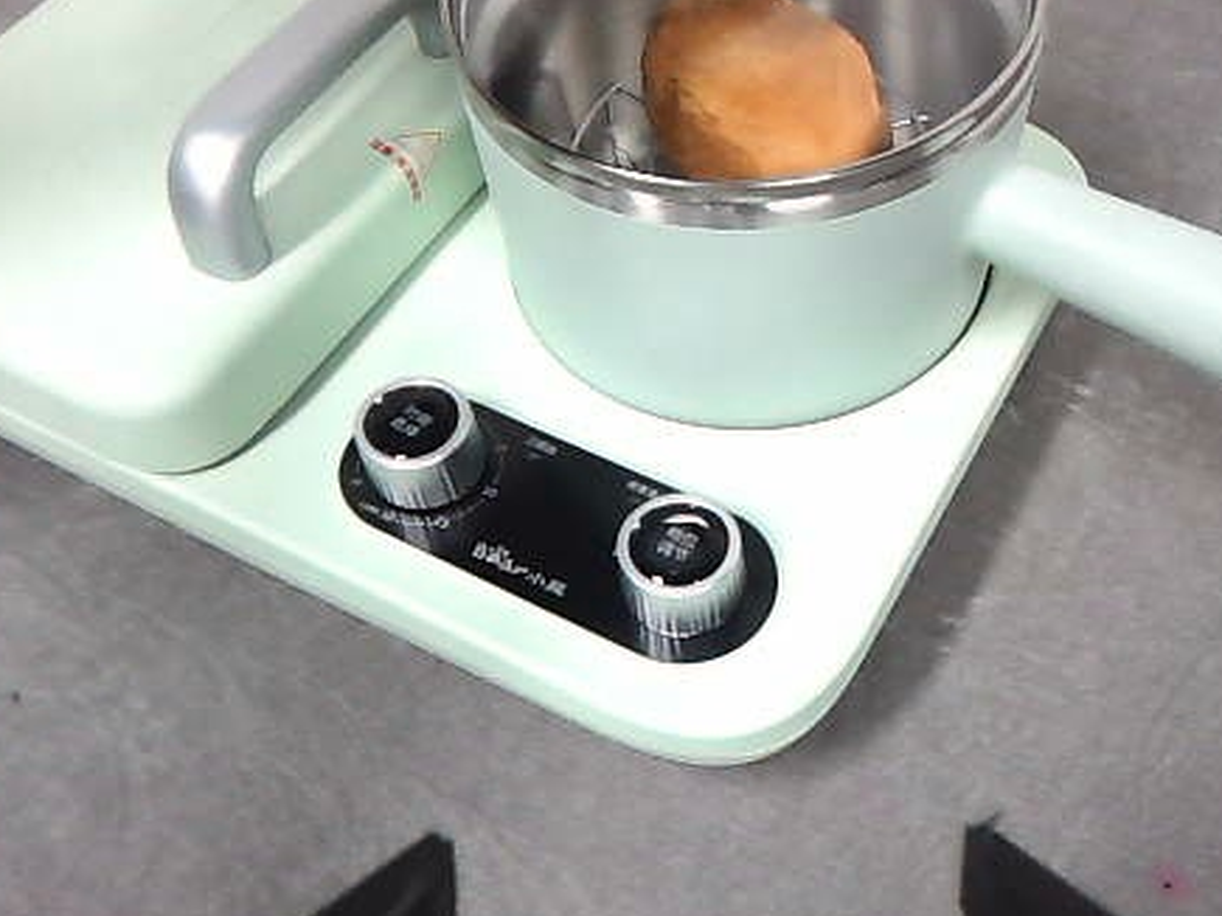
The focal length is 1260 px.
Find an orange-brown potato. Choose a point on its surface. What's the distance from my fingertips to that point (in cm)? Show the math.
Where the fingertips would meet: pixel (712, 873), depth ~ 12.3 cm
Orange-brown potato: pixel (757, 88), depth ~ 32.8 cm
Forward = object depth - fingertip depth = 32.8 - 12.3 = 20.5 cm
Right of the fingertips ~ 1.3 cm
Down from the fingertips ~ -15.4 cm
Total distance = sqrt(forward**2 + right**2 + down**2) = sqrt(20.5**2 + 1.3**2 + (-15.4)**2) = 25.7 cm
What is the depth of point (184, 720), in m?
0.390
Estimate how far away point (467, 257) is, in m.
0.412
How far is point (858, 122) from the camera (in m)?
0.327
